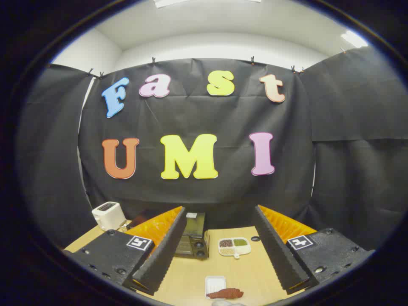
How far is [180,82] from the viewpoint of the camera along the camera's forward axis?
0.855 meters

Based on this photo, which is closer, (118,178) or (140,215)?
(140,215)

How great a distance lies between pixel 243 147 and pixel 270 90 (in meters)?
0.522

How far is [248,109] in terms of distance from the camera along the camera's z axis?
32.21 inches

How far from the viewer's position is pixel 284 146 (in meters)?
0.782

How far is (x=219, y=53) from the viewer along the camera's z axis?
32.83 inches

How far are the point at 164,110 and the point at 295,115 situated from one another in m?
0.894

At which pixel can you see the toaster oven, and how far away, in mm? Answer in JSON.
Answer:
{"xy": [193, 240], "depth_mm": 406}

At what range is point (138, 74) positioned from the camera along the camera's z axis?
852mm

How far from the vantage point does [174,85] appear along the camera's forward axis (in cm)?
85.3

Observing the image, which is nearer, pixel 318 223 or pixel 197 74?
pixel 318 223

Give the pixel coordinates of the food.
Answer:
(225, 293)

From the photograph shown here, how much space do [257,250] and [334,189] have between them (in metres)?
0.589

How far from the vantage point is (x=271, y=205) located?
0.770m

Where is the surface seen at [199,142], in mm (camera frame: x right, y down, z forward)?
(-25, -70, 838)

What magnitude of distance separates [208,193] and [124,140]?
68.9 centimetres

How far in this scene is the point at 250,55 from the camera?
809 millimetres

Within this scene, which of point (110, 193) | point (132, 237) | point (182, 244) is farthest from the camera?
point (110, 193)

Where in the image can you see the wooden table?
(260, 272)

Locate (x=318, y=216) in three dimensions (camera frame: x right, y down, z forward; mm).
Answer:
(732, 484, 560)
